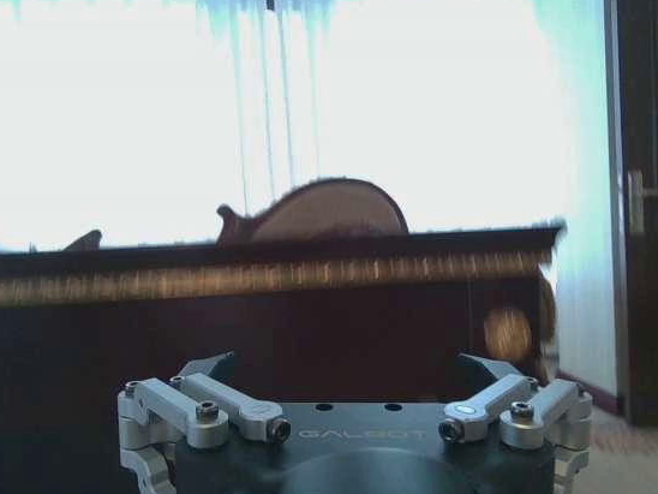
Point column 214, row 54 lies at roughly 7.1ft from the camera.
The image puts point column 129, row 30 at a depth of 7.0ft.
The distance separating point column 54, row 125 and point column 129, row 30 is roughly 1.8ft.
From where the picture was taken, point column 43, row 21 is about 6.9ft away.
Point column 214, row 54 and point column 43, row 21 sit about 2.5ft from each other.
